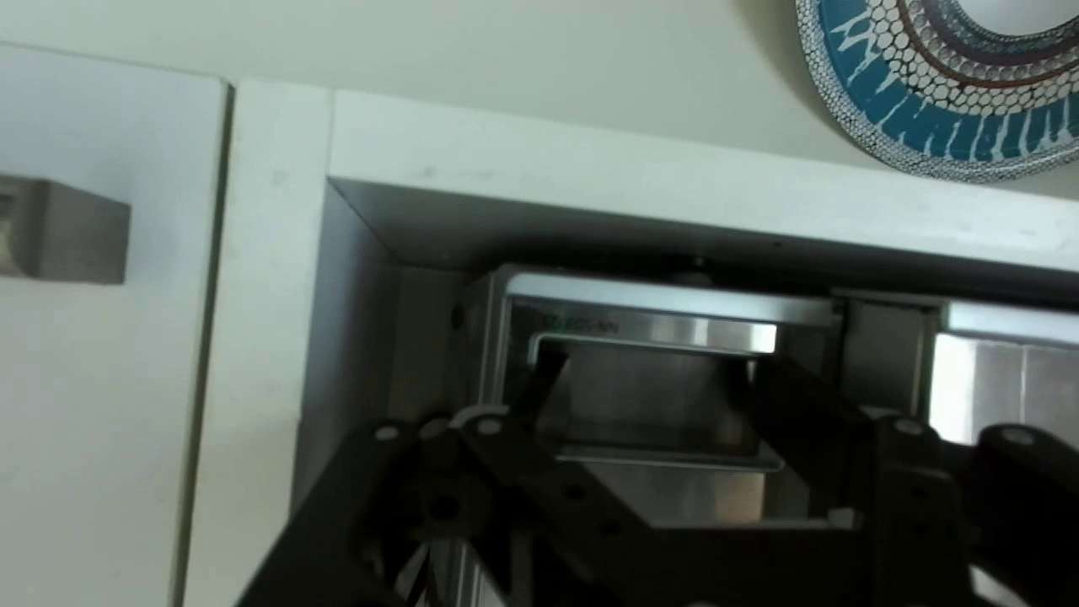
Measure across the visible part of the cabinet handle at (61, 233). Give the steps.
True span ≈ 1.6 cm
Endpoints: (57, 280), (67, 185)
Apparent span = sqrt((67 - 57)^2 + (280 - 185)^2) = 96 px
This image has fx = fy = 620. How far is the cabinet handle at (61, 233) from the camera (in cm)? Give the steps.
Distance = focal length * true span / apparent span = 620 * 1.6 / 96 = 10.3 cm
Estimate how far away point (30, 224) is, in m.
0.094
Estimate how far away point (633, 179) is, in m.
0.141
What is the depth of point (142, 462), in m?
0.125
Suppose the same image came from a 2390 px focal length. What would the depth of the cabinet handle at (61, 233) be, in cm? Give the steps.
Distance = focal length * true span / apparent span = 2390 * 1.6 / 96 = 39.8 cm
